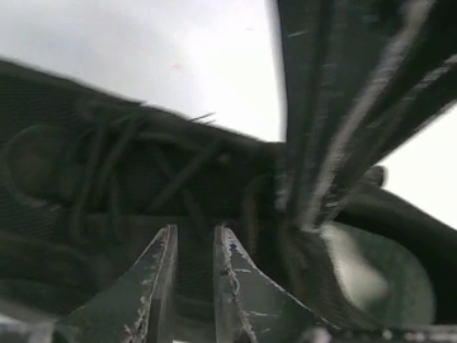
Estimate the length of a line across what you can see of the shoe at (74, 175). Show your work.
Physical span ≈ 9.4 cm
Endpoints: (32, 315), (100, 91)
Span in the image = √((100 - 32)² + (315 - 91)²) = 234 px
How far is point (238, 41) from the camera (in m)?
0.297
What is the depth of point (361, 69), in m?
0.110
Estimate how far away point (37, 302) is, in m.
0.193
